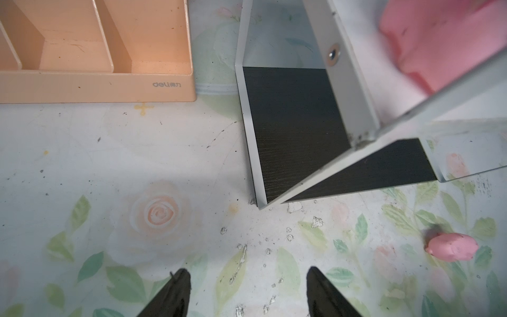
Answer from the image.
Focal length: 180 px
Does the left half of the photo contain more or less of the pink pig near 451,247 than the right half?
less
Would cropping away the left half of the photo leave the part of the peach file organizer near 83,51 in it?
no
